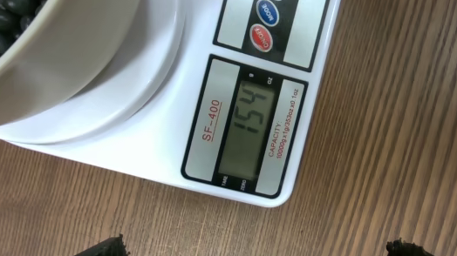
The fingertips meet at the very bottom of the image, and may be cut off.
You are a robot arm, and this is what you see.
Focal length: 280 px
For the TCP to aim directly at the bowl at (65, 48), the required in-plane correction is 56 mm left and 64 mm up.
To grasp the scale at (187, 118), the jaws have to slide left.
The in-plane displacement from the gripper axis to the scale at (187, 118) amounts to 40 mm left and 23 mm up.
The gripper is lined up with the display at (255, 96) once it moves 4 mm left and 33 mm up.
